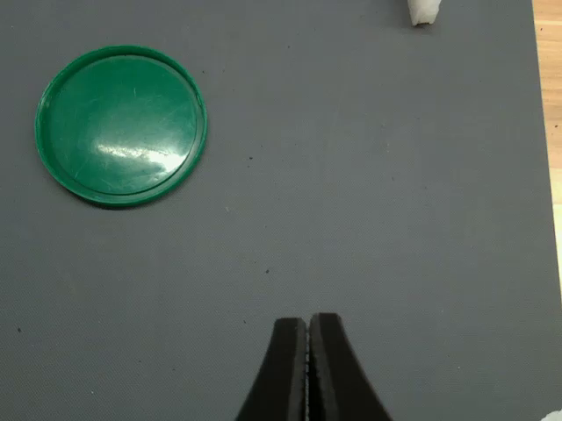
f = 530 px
<question>For a 0.035 m opening, is the green lid narrow enough?</question>
<answer>no</answer>
<question>From the camera, how far is the green lid?</question>
<answer>0.279 m</answer>
